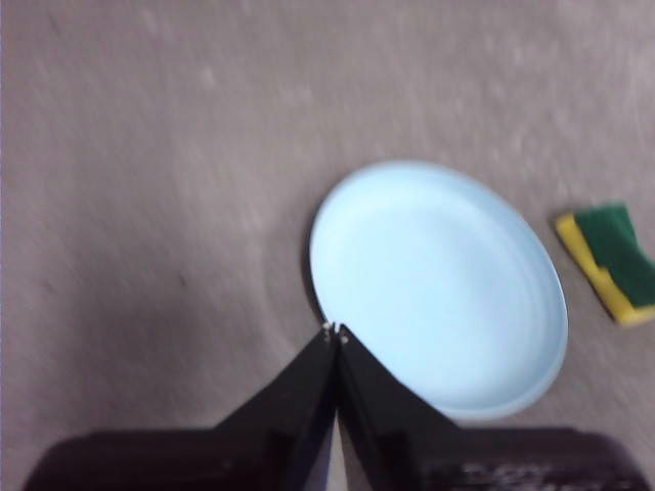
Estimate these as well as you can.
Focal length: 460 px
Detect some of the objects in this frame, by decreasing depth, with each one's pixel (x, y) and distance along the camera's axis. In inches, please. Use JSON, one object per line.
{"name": "green and yellow sponge", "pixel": [602, 240], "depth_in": 15.3}
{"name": "light blue plate", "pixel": [436, 274], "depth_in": 14.4}

